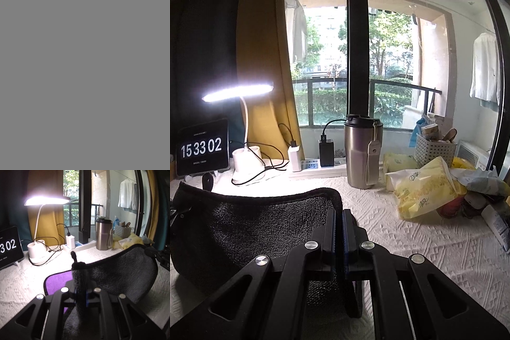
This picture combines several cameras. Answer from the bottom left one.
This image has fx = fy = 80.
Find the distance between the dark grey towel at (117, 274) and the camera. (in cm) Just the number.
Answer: 15.3
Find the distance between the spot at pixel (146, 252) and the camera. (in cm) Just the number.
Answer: 17.2
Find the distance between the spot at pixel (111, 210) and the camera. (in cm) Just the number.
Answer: 202.7
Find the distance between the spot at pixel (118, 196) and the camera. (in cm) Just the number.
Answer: 173.9
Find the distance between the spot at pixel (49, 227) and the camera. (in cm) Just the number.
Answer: 34.5
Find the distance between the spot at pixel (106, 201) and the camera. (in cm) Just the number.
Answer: 185.3
